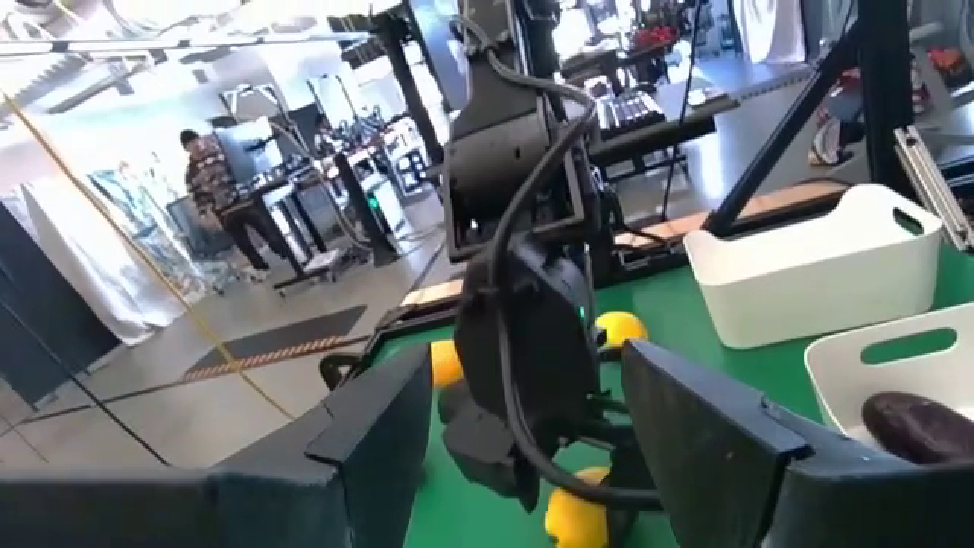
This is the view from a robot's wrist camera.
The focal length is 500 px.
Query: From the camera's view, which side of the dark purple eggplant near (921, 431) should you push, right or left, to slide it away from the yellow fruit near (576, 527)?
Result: Left
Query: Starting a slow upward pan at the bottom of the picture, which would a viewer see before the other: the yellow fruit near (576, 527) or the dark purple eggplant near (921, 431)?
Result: The yellow fruit
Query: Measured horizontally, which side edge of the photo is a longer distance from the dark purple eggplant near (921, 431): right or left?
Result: Left
